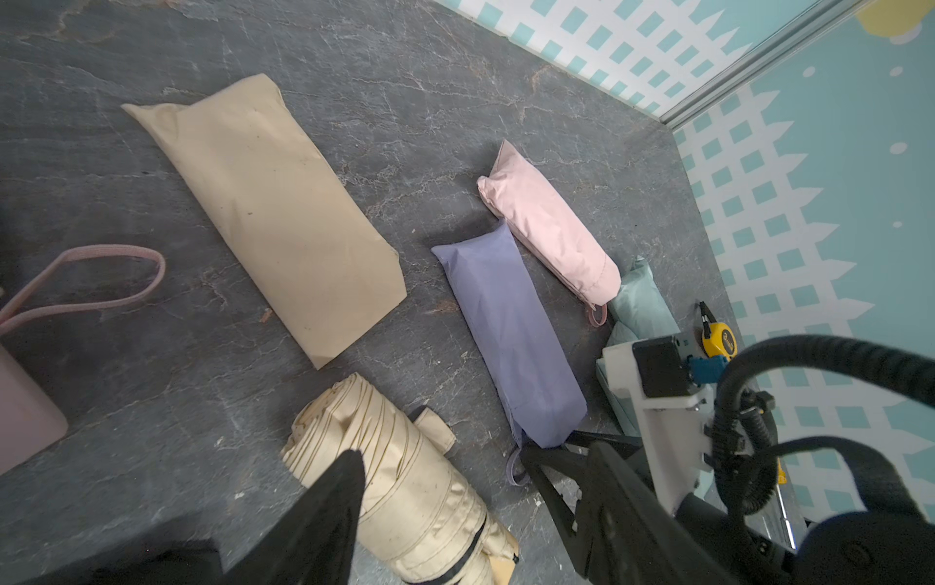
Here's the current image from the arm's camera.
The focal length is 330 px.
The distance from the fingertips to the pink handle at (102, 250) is 198 millimeters.
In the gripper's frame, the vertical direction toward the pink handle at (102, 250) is up.
